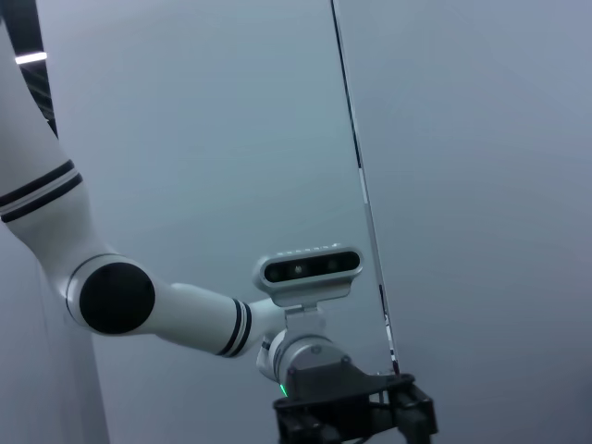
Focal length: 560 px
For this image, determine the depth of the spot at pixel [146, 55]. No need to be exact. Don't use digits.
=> seventy-six centimetres
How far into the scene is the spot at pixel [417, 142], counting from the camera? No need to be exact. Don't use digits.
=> seventy-three centimetres
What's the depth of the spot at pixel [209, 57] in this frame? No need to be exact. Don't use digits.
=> seventy-five centimetres
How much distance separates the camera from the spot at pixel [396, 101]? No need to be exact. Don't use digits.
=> seventy-three centimetres
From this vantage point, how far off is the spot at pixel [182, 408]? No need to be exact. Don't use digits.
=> seventy-three centimetres
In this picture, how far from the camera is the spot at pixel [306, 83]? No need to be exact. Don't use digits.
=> seventy-four centimetres
